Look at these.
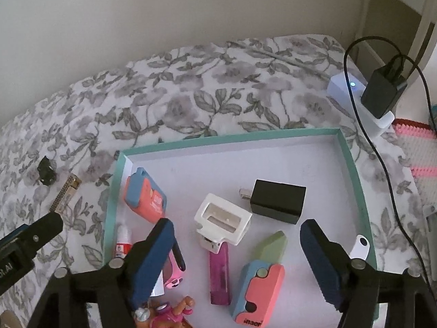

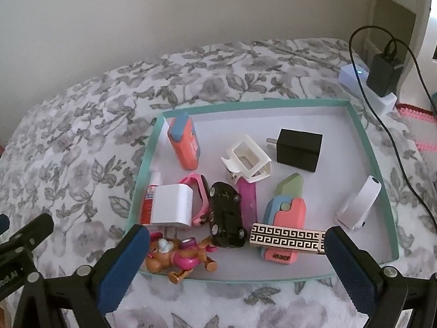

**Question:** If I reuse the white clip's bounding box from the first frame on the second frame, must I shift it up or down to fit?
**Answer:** Up.

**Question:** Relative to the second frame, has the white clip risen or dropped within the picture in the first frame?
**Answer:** Dropped.

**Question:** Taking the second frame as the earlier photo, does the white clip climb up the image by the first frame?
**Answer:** No.

